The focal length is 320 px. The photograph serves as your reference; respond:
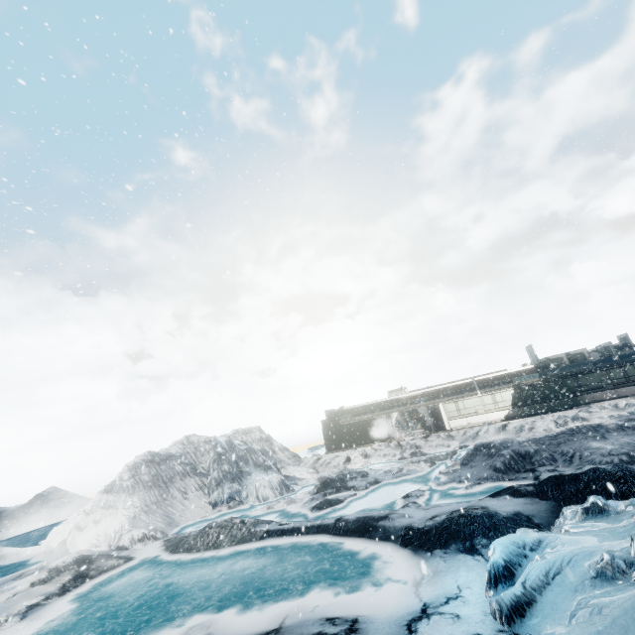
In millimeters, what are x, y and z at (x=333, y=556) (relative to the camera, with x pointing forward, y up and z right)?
(11906, -8948, 614)

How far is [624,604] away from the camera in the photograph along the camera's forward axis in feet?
16.7

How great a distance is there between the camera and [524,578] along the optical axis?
673cm

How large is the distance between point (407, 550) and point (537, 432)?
20.6 m

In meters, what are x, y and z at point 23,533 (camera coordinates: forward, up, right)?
(33.34, -22.66, -30.90)

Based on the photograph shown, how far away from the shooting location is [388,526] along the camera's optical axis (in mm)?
12453

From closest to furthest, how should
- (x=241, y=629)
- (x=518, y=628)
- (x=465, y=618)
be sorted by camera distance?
1. (x=518, y=628)
2. (x=465, y=618)
3. (x=241, y=629)

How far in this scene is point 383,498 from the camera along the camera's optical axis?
18375 millimetres

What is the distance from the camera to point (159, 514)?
71.1 ft

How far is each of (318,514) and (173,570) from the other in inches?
283

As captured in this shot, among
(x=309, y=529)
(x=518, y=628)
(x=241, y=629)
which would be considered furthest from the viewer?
(x=309, y=529)

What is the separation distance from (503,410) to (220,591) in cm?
2975

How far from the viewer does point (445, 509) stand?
12.7 m

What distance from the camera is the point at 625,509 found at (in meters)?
7.62

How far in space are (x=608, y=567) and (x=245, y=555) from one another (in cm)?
1311

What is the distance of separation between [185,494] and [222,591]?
1586 cm

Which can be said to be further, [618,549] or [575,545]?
[575,545]

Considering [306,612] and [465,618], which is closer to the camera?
[465,618]

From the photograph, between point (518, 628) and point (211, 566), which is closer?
point (518, 628)

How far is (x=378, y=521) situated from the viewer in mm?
13039

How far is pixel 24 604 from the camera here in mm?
12594

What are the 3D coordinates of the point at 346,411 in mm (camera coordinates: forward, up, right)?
(40375, -11923, 3722)

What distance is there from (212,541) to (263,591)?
608 cm
